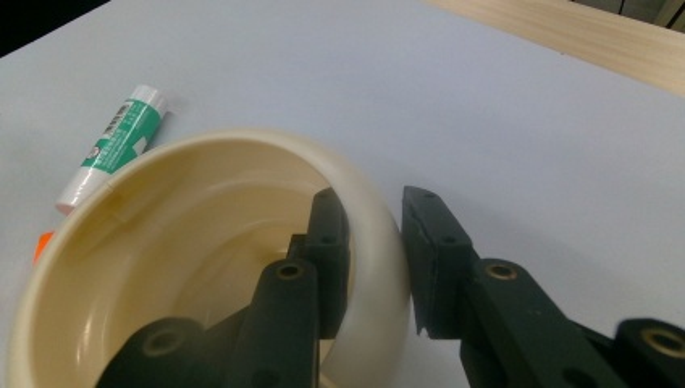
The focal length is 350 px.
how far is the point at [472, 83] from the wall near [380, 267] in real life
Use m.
Somewhere around 0.209 m.
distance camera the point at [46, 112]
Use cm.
Approximately 27.2 cm.
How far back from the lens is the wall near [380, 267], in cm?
7.1 cm.
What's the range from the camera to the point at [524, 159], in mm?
It's roughly 203 mm from the lens.
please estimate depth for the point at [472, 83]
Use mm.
The camera is 240 mm from the point at [472, 83].
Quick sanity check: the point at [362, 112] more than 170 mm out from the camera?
yes
